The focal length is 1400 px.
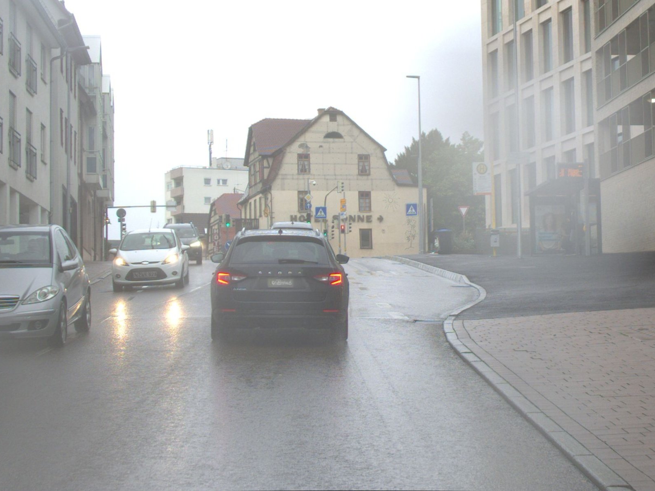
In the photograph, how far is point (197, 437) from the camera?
1007cm

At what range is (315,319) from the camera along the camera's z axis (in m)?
17.1

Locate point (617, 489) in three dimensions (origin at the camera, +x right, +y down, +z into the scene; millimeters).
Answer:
(1666, 1393, 8052)

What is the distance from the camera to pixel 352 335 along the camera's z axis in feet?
57.4

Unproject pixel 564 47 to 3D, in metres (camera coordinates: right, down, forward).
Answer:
(12.82, -10.65, 75.72)

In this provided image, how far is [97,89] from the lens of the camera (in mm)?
60208

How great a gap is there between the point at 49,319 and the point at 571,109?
5969 centimetres

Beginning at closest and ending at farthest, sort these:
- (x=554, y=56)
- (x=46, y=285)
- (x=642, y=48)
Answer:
(x=46, y=285) → (x=642, y=48) → (x=554, y=56)

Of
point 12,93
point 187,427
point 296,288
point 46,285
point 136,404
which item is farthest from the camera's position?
point 12,93

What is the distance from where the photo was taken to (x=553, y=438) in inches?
400

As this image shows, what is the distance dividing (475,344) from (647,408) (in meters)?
6.37

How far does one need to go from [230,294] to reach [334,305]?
49.9 inches

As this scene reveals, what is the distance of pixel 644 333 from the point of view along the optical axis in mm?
17365

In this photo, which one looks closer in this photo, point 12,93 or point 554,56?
point 12,93

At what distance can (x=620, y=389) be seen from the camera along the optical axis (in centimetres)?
1259

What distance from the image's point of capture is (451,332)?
66.7ft

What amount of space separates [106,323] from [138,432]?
10921 millimetres

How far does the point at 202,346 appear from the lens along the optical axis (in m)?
17.2

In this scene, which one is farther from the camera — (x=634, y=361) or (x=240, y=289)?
(x=240, y=289)

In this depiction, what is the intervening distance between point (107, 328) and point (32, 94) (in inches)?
919

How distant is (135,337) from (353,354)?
3885 mm

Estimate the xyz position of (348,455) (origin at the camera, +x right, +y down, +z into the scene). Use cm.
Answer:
(14, 139, 935)

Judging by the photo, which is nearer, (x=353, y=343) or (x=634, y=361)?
(x=634, y=361)
